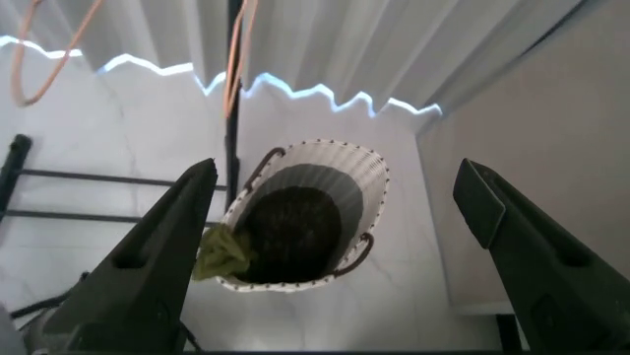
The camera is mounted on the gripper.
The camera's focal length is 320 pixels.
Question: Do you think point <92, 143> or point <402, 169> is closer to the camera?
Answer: point <92, 143>

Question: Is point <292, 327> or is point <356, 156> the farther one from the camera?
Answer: point <292, 327>

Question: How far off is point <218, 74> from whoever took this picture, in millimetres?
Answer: roughly 1310 mm

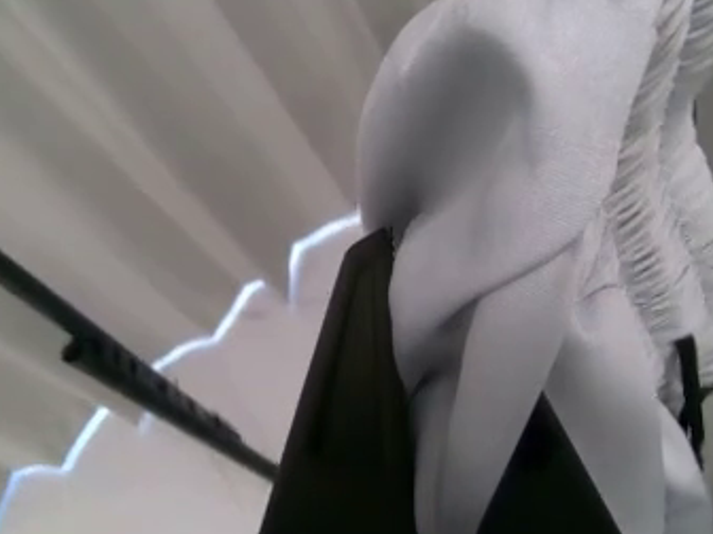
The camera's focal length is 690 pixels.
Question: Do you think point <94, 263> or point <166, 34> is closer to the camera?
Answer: point <166, 34>

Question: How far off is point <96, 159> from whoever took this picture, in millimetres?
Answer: roughly 1139 mm

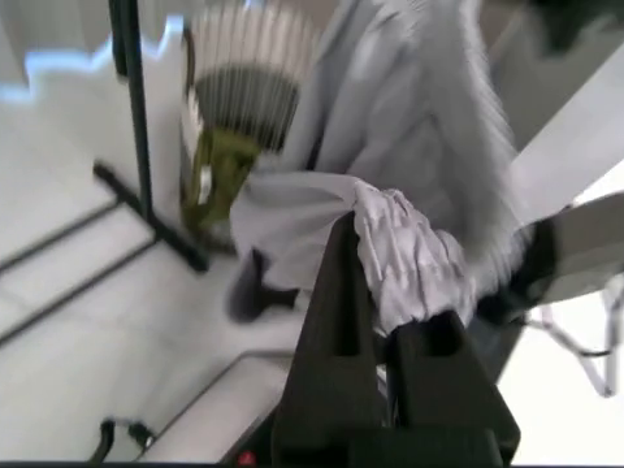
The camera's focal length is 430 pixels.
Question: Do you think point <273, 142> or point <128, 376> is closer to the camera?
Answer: point <128, 376>

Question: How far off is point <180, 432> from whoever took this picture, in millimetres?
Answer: roughly 638 mm

